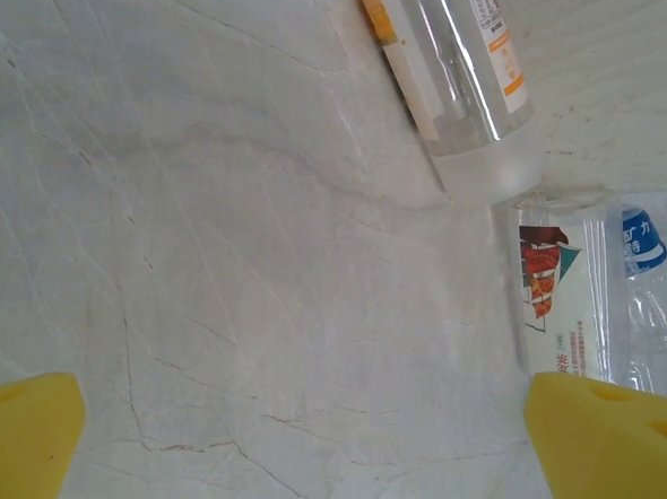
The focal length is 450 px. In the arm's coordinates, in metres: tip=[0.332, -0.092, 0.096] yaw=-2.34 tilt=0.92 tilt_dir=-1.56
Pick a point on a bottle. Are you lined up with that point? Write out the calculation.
Bottle: at (433, 8)
Where the gripper would land if it went straight down: (148, 358)
Error right in the picture ≈ 0.107 m
Error up in the picture ≈ 0.150 m
Picture right, in the arm's axes = (cos(yaw), sin(yaw)) = (cos(-2.34), sin(-2.34)) = (-0.696, -0.718)
Picture up, in the arm's axes = (-sin(yaw), cos(yaw)) = (0.718, -0.696)
Move = error right * picture right + error up * picture up = 0.107 * (-0.696, -0.718) + 0.150 * (0.718, -0.696) = (0.033, -0.181) m
New position = tip + move = (0.332, -0.092) + (0.033, -0.181) = (0.365, -0.273) m
Length of the move = sqrt(0.033^2 + (-0.181)^2) = 0.184 m
Lined up (within 0.02 m)? 0.184 >= 0.02, so no
